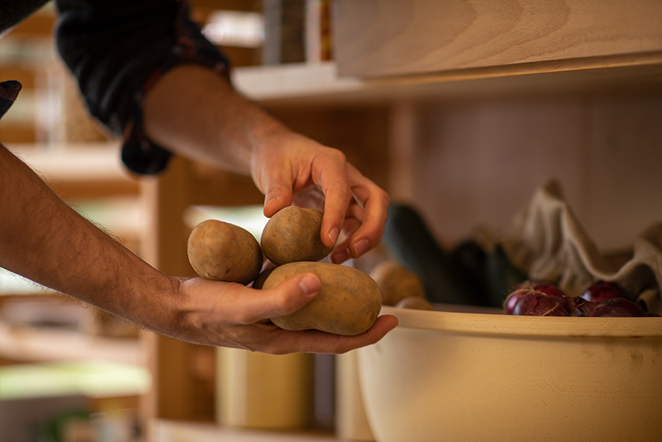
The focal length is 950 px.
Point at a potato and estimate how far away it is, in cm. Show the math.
Pixel: (332, 299)
Opposite edges: (262, 287), (381, 307)
Size in pixels = √((381 - 262)² + (307 - 287)²) = 121 px
Real size ≈ 10.1 cm
Depth = focal length · real size / size in pixels = 950 · 10.1 / 121 = 79.3 cm
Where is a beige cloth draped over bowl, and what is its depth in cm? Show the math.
Pixel: (577, 252)
Opposite edges: (510, 226), (661, 281)
Size in pixels = √((661 - 510)² + (281 - 226)²) = 161 px
Real size ≈ 17.6 cm
Depth = focal length · real size / size in pixels = 950 · 17.6 / 161 = 103.9 cm
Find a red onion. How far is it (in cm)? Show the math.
Pixel: (608, 308)
Opposite edges: (575, 305), (645, 310)
Size in pixels = √((645 - 575)² + (310 - 305)²) = 70 px
Real size ≈ 6.4 cm
Depth = focal length · real size / size in pixels = 950 · 6.4 / 70 = 86.9 cm
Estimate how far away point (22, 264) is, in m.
0.795
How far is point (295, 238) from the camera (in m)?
0.832
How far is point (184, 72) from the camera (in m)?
1.211
